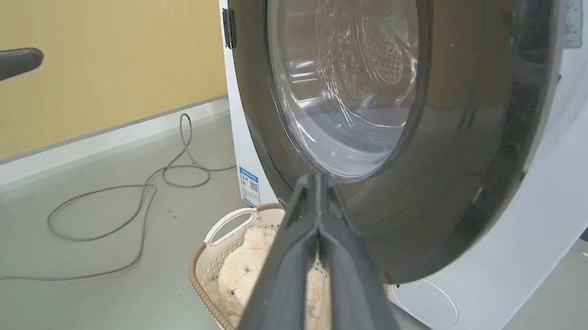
range to the point at [207, 141] (millimetres):
1147
straight-line distance the point at [183, 326] to the point at [478, 254] (millimetres):
532
spatial distance the point at [207, 141] to the point at [213, 149] (millimetres):
67
closer to camera (the point at [165, 3] vs the point at [183, 326]):
point at [183, 326]
the point at [184, 240] camera distance (millimetres):
739
camera distance difference the point at [272, 72] vs the point at [478, 254] (millimetres):
108
line length the point at [184, 240] to the point at [272, 72] (millimetres):
478
lens-to-point at [213, 149] distance (millimetres):
1102
